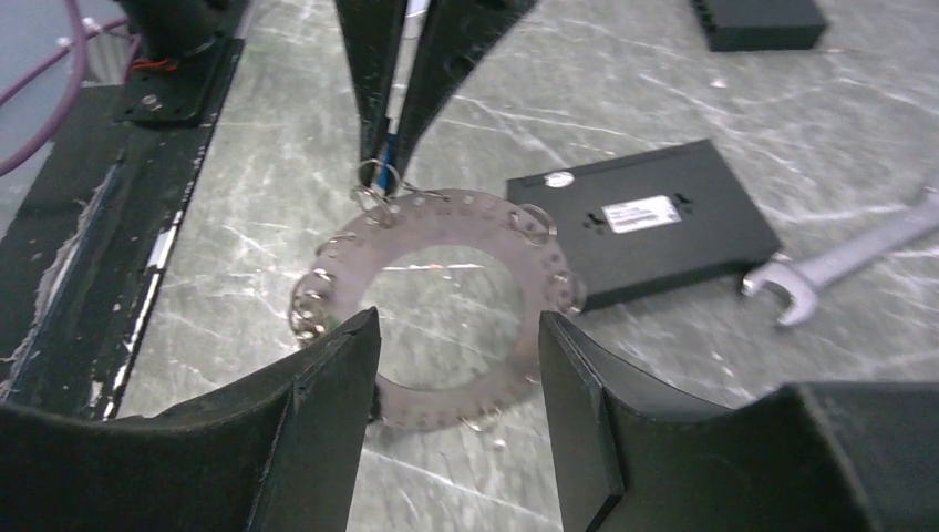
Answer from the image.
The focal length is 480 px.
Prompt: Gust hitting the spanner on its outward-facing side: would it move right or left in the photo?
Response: left

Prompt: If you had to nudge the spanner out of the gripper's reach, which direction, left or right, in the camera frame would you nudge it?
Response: right

